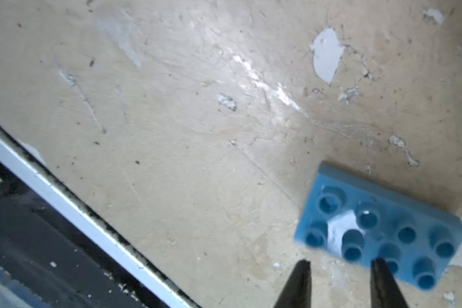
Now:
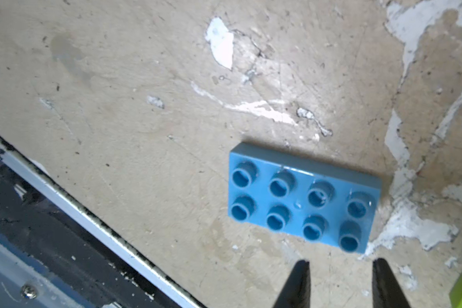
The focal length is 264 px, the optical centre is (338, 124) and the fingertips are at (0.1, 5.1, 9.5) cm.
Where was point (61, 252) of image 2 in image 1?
[36, 257]
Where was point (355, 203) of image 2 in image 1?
[447, 244]
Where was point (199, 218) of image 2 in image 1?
[242, 232]
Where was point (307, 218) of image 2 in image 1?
[384, 251]
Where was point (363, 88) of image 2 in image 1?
out of view
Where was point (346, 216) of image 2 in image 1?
[427, 252]
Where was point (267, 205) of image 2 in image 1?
[342, 230]
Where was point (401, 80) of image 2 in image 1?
out of view
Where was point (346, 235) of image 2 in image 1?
[426, 274]
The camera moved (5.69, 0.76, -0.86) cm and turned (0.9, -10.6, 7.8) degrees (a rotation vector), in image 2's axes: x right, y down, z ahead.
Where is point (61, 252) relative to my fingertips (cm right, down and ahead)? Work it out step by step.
Match in image 1: (36, 257)
Lens distortion: small
With the camera's turn undone = (36, 257) rotated by (-0.9, 10.6, -7.8) degrees = (145, 272)
Shift in x = 145 − 61 = 84 px
Pixels from centre = 145 − 338 = -193 px
Depth = (focal length × move right − pixels from centre × move ahead) / shift = (264 × 5.69 − (-193) × (-0.86)) / 84 = (1502.16 − 165.98) / 84 = 1336.18 / 84 = 15.9 cm
Right of the camera ≈ -16.7 cm
Down from the camera ≈ 7.2 cm
Offset = (right, down, depth) − fingertips = (-16.7, 7.2, 15.9) − (0.1, 5.1, 9.5) = (-16.8, 2.1, 6.4) cm
Would closing now pinch that exact spot? no
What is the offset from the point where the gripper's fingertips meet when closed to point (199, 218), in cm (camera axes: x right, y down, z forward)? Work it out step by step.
Match in image 1: (242, 232)
Lens distortion: small
With the camera's turn undone = (242, 232) rotated by (-0.9, 10.6, -7.8) degrees = (309, 240)
Shift in x = 309 − 199 = 110 px
Pixels from centre = 309 − 338 = -29 px
Depth = (focal length × move right − pixels from centre × move ahead) / shift = (264 × 5.69 − (-29) × (-0.86)) / 110 = (1502.16 − 24.94) / 110 = 1477.22 / 110 = 13.4 cm
Right of the camera ≈ -7.0 cm
Down from the camera ≈ 4.5 cm
Offset = (right, down, depth) − fingertips = (-7.0, 4.5, 13.4) − (0.1, 5.1, 9.5) = (-7.1, -0.6, 3.9) cm
Would closing now pinch that exact spot? no
